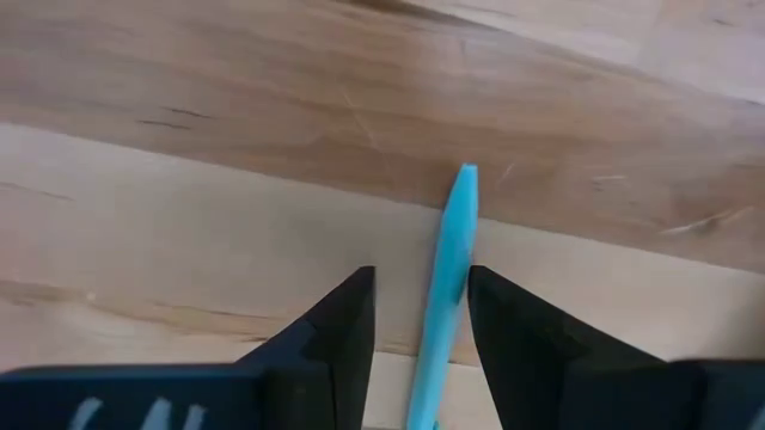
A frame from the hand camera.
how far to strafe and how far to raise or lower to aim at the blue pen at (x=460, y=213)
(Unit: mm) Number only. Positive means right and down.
[+9, -19]

